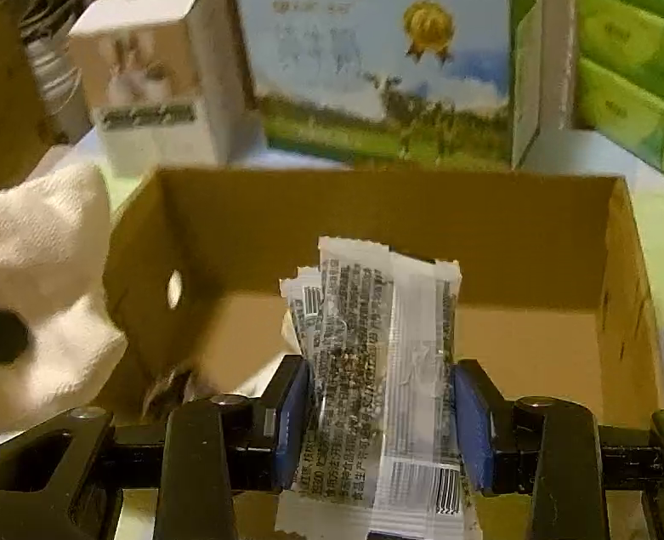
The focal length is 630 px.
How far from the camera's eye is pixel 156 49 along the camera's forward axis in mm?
580

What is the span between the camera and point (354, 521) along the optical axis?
12.1cm

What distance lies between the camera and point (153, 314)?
46.4 centimetres

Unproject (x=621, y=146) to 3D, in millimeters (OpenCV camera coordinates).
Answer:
(302, -126, 612)

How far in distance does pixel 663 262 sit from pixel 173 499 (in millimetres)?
514

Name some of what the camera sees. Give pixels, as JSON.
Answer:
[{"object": "clear snack packet", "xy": [382, 363]}]

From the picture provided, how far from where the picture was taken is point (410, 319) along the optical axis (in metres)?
0.15

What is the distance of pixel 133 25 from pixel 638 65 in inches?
19.23

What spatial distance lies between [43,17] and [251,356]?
132.3 cm

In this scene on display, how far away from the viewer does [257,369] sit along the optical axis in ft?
1.55

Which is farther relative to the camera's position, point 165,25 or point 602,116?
point 602,116

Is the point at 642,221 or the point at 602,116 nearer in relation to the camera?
the point at 642,221

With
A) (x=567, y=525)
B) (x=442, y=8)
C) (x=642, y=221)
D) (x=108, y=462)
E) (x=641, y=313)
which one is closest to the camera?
(x=567, y=525)

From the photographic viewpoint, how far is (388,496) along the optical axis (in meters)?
0.12

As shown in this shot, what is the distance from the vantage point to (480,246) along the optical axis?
44.0 cm

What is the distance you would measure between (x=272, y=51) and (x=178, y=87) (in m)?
0.10

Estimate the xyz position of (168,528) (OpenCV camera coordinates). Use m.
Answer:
(-0.019, 0.029, 0.066)

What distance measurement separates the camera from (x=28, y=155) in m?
1.40
